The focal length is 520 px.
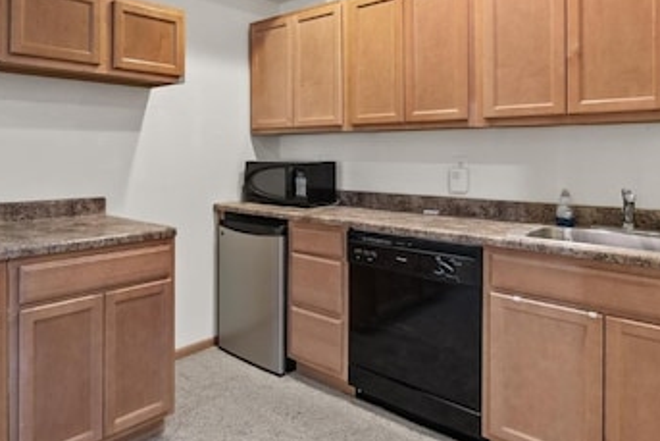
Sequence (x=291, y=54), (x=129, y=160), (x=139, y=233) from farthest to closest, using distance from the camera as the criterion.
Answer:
(x=291, y=54), (x=129, y=160), (x=139, y=233)

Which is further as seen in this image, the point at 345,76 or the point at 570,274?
the point at 345,76

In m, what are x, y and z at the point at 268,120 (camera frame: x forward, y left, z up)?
(3.53, 0.44, 0.71)

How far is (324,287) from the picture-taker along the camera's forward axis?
3001mm

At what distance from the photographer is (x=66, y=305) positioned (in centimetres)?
192

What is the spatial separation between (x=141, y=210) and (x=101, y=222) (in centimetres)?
53

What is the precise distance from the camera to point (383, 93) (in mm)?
3057

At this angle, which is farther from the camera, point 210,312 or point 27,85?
point 210,312

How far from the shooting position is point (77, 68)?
7.26 ft

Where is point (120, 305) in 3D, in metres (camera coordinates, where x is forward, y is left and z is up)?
(2.12, 0.90, -0.36)

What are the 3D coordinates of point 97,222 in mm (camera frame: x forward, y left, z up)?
(2440, 1174, -13)

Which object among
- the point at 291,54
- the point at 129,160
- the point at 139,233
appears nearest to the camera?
the point at 139,233

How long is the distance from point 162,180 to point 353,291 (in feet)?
4.30

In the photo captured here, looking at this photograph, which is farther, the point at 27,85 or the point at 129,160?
the point at 129,160

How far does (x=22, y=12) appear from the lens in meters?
1.94

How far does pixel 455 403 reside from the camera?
2.63m

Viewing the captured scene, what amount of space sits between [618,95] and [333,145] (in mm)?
1705

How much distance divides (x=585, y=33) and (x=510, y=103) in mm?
416

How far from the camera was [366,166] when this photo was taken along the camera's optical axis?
3.55 m

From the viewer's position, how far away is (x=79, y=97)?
2.56 m

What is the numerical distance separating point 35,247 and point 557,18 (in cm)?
244

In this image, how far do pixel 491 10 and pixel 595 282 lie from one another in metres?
1.34

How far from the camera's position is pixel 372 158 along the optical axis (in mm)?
3519
